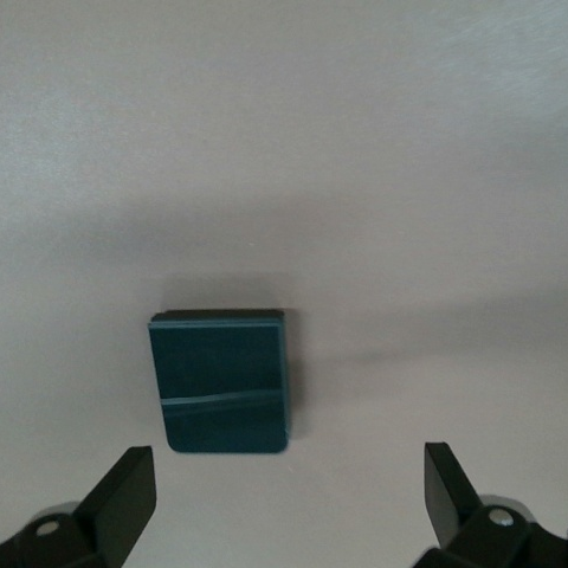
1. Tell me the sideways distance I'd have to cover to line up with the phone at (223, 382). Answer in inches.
About 1.6 inches to the left, I think.
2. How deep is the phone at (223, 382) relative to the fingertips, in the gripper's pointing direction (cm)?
The phone at (223, 382) is 7.9 centimeters ahead.
